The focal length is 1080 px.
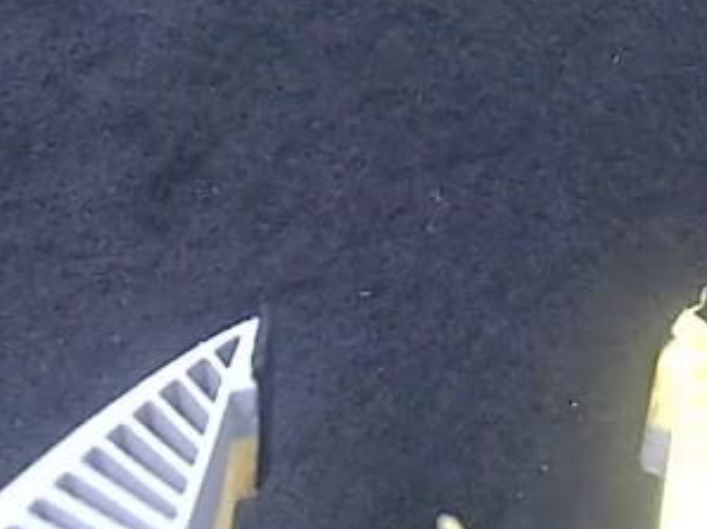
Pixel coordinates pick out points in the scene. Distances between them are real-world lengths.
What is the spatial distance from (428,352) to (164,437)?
8.9cm

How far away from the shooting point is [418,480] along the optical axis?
0.182 m

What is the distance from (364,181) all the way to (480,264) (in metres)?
0.028

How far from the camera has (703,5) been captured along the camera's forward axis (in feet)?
0.806

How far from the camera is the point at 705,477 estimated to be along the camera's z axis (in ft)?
0.338

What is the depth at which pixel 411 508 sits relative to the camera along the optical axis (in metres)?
0.180

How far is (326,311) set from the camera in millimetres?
194

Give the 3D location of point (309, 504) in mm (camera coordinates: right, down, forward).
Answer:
(-7, 39, 178)

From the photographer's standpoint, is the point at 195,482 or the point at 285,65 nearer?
the point at 195,482

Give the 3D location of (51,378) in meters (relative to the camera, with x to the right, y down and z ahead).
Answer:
(-0.050, 0.019, 0.181)

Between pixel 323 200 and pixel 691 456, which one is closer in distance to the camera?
pixel 691 456

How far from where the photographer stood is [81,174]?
199mm

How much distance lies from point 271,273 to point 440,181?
39 millimetres

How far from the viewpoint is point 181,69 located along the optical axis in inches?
8.37

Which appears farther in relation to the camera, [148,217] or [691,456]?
[148,217]

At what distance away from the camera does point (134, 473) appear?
0.342 feet

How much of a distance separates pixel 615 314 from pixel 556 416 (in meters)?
0.025

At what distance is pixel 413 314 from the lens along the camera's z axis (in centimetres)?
19.6

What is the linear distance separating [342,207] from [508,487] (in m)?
0.060

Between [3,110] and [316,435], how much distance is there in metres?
0.085

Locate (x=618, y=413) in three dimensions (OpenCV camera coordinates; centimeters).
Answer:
(4.7, 2.7, 19.4)
